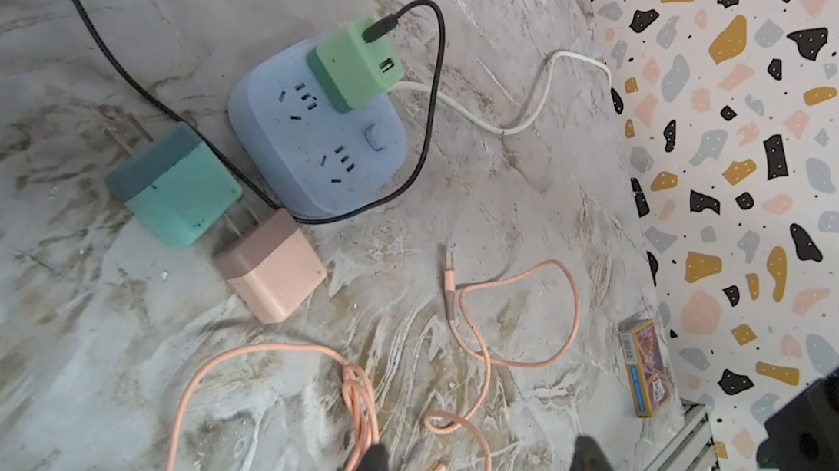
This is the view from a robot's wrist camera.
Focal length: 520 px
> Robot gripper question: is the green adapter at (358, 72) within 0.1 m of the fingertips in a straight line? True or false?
false
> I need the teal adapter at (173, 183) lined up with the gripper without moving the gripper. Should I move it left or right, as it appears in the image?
right
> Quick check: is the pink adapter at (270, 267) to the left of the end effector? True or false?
true
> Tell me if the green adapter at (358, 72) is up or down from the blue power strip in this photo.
up
